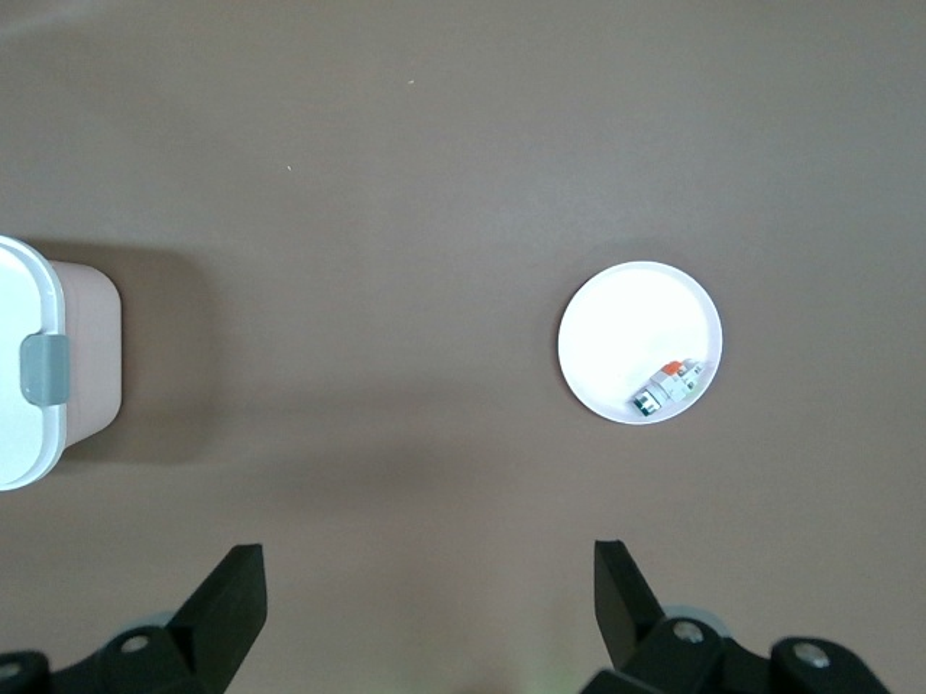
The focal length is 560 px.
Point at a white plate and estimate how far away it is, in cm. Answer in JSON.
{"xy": [641, 317], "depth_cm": 64.0}
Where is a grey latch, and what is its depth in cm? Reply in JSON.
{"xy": [44, 354], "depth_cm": 49.7}
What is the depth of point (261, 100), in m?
0.626
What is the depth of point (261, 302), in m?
0.650
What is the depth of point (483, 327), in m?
0.650
